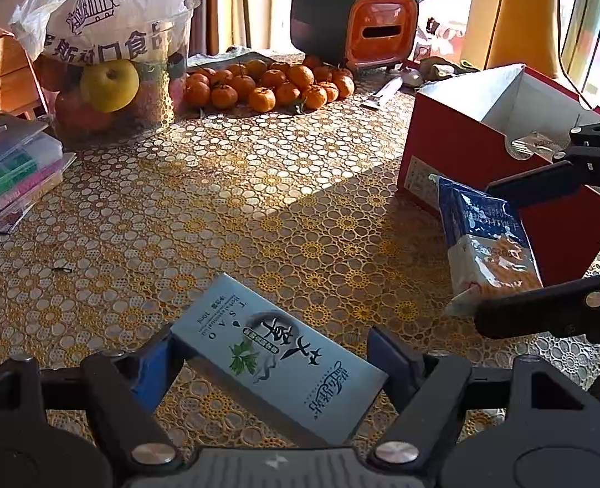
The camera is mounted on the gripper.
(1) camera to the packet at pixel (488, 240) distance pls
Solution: 16.5 centimeters
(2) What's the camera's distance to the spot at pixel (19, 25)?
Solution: 23.5 centimeters
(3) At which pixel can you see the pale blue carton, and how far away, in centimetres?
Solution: (275, 356), 12.2 centimeters
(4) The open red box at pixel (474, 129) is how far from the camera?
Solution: 31.0 centimeters
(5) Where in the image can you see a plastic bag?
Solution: (114, 46)
